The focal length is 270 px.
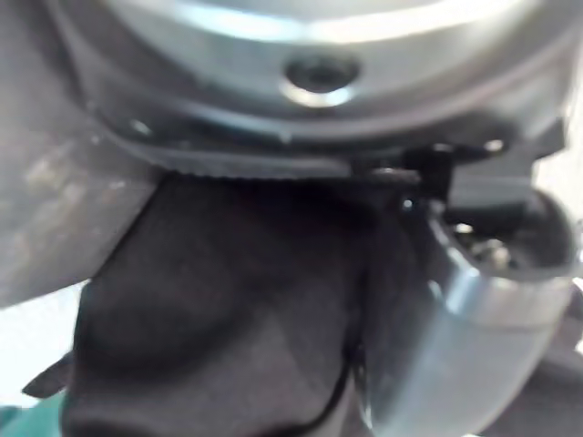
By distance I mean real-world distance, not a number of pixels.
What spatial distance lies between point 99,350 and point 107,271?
0.024 m

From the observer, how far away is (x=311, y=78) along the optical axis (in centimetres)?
3.9

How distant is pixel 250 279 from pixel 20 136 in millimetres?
59

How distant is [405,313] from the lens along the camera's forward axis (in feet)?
0.161

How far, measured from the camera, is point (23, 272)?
0.242 ft

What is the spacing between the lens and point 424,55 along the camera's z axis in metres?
0.035

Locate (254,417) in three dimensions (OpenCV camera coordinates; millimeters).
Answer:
(-12, 46, 67)

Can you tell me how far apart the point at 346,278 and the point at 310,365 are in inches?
0.98

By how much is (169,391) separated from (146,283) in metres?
0.031

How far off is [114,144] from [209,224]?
3.2 centimetres

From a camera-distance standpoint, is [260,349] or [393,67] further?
[260,349]

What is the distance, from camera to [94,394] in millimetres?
68

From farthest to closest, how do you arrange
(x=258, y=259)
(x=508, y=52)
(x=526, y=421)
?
(x=526, y=421)
(x=258, y=259)
(x=508, y=52)

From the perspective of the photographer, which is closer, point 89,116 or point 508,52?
point 508,52

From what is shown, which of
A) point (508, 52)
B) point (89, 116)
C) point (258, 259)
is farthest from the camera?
point (258, 259)

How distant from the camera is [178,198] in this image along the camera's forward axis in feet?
0.292

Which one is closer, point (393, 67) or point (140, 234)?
point (393, 67)

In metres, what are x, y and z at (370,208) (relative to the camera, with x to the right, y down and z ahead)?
(0.019, -0.007, 0.080)

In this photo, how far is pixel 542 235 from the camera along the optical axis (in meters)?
0.043

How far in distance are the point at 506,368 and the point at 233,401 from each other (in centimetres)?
6.0

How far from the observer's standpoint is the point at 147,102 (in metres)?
0.043

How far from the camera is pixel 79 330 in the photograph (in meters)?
0.076

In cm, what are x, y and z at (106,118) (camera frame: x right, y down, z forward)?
(-3.6, -2.1, 4.9)
